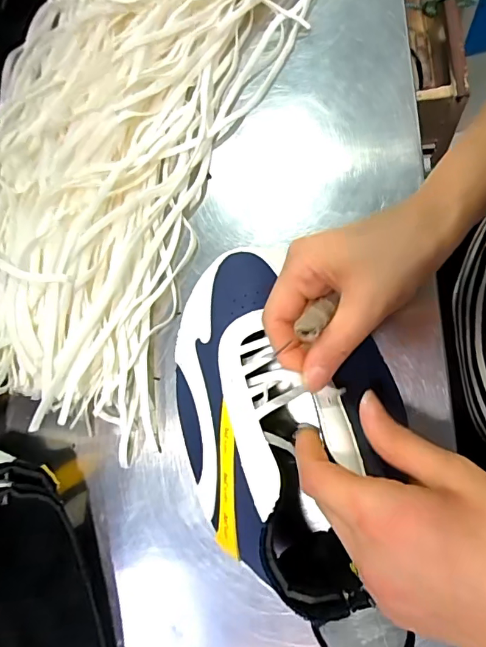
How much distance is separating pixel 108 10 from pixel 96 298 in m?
0.242

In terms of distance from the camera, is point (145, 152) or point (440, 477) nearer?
point (440, 477)

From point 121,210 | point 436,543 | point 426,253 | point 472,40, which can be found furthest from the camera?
point 472,40

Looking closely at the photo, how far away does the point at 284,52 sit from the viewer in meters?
0.370

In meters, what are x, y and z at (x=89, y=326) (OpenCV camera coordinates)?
(-0.113, 0.000, 0.345)

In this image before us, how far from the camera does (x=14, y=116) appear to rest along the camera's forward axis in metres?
0.395

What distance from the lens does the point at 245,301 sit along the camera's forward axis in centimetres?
30.0

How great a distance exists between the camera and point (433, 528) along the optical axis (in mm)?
184

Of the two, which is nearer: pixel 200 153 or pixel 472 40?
pixel 200 153

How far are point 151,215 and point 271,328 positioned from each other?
16.5 centimetres

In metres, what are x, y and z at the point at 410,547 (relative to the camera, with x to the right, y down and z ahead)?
(0.069, 0.090, 0.184)

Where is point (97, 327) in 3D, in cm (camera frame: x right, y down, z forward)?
(-10.9, 0.1, 34.7)

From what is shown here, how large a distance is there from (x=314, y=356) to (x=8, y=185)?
0.996 ft

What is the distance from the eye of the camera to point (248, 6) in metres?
0.359

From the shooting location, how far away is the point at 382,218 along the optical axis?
23.3cm

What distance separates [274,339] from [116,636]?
9.67 inches

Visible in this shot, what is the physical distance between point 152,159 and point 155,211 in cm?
4.5

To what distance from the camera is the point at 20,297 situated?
0.348 m

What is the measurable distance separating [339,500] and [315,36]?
375mm

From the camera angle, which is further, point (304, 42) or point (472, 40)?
point (472, 40)

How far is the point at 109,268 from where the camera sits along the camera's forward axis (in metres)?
0.352

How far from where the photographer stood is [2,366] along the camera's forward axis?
343mm

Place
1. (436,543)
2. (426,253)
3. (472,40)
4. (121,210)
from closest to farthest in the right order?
(436,543)
(426,253)
(121,210)
(472,40)
